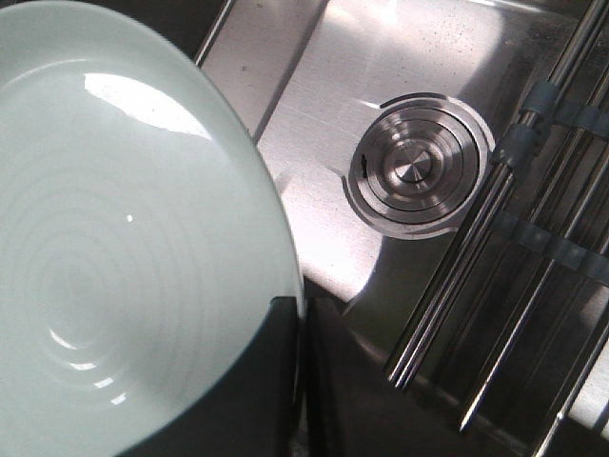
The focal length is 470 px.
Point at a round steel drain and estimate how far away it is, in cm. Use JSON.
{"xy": [417, 170], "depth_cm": 41.4}
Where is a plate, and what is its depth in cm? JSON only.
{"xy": [147, 249], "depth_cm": 14.9}
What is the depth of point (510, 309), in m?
0.366
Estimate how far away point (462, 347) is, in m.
0.375
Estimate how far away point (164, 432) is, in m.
0.062
